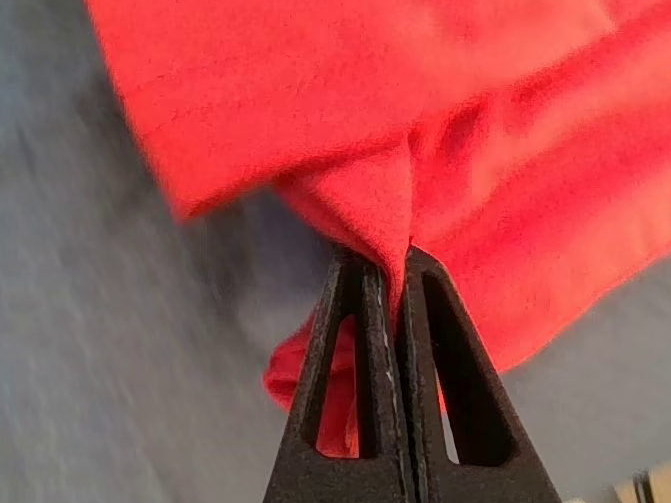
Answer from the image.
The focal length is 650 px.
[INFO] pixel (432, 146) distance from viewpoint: 14 cm.
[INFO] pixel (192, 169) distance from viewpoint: 12 cm.
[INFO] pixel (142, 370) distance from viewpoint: 15 cm.
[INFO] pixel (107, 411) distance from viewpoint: 15 cm.
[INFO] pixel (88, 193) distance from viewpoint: 14 cm.
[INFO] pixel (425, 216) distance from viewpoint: 14 cm.
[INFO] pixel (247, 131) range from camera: 12 cm.
